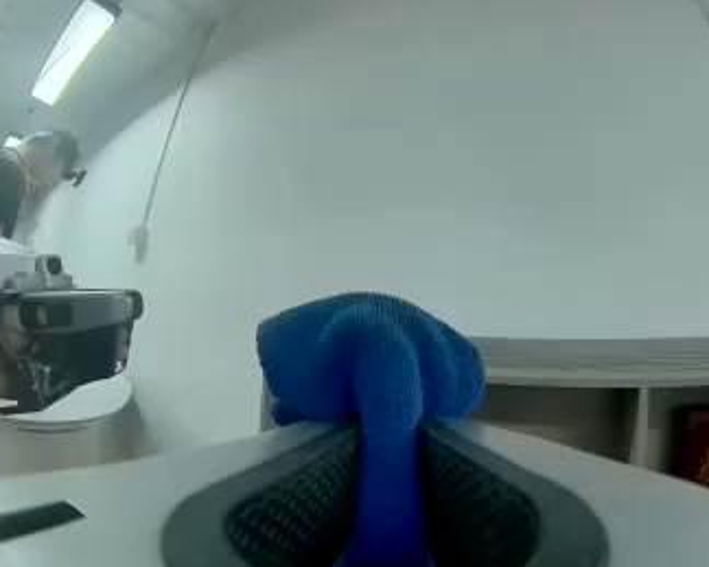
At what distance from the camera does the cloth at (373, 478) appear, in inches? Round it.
4 inches
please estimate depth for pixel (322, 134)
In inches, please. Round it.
36 inches
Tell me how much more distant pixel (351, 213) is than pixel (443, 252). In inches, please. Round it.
6 inches
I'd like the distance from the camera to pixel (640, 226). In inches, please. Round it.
18 inches
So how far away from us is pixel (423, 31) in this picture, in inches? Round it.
32 inches
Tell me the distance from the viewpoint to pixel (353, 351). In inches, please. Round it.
4 inches
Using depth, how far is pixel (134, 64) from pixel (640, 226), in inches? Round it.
121 inches
